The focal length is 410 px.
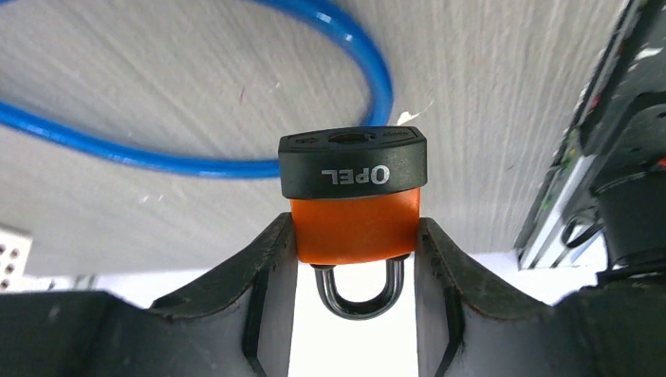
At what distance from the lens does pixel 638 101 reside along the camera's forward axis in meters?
0.216

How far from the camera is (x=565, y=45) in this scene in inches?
7.18

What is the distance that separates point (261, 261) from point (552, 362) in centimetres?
6.8

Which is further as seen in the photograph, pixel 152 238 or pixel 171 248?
pixel 171 248

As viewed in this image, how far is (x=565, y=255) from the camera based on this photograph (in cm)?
51.2

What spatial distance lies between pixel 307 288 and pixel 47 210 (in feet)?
1.214

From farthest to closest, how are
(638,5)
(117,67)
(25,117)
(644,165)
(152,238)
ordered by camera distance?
(152,238), (644,165), (25,117), (117,67), (638,5)

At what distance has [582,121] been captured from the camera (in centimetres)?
24.5

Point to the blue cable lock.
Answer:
[149,157]

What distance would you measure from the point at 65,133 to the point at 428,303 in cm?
23.6

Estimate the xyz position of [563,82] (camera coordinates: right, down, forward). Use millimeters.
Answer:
(122, -56, 207)

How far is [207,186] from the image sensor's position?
33.5cm

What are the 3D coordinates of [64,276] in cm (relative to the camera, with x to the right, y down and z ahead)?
(-42.4, 13.9, 67.6)

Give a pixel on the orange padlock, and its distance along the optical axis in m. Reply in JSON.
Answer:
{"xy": [352, 166], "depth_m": 0.118}

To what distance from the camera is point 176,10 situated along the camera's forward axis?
173 millimetres

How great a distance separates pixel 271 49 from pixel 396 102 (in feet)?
0.244

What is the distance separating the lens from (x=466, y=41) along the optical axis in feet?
0.600

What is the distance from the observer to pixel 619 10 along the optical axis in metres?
0.163

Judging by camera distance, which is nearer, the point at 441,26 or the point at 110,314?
the point at 110,314
